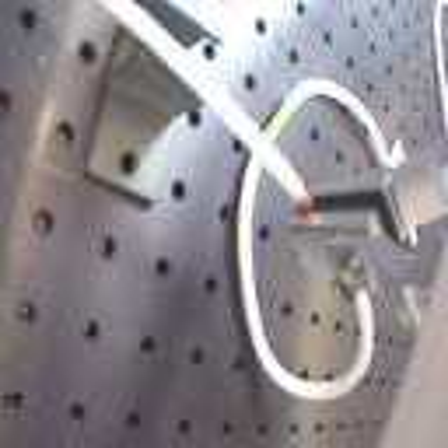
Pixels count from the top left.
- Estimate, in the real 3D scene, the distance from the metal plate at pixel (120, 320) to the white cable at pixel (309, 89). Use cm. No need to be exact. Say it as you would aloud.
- Thirteen centimetres.
